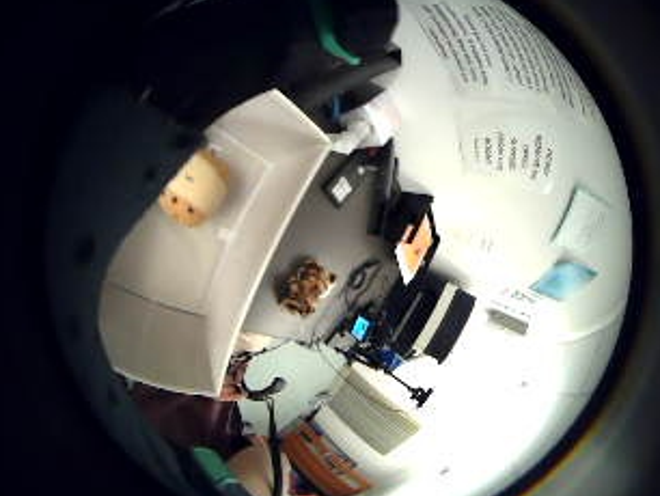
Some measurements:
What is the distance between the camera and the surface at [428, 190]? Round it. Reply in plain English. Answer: The surface at [428, 190] lies at roughly 21 inches from the camera.
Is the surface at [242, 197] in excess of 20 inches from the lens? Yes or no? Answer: no
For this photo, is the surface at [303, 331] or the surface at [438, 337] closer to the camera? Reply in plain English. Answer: Looking at the surface at [303, 331] and the surface at [438, 337], the camera sits closer to the surface at [303, 331].
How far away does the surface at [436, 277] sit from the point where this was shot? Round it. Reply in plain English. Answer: As far as I can tell, the surface at [436, 277] is 43 inches from the camera.
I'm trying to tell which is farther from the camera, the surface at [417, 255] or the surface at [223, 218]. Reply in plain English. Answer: Ranking the surface at [417, 255] and the surface at [223, 218] by depth, the farther comes out as the surface at [417, 255].
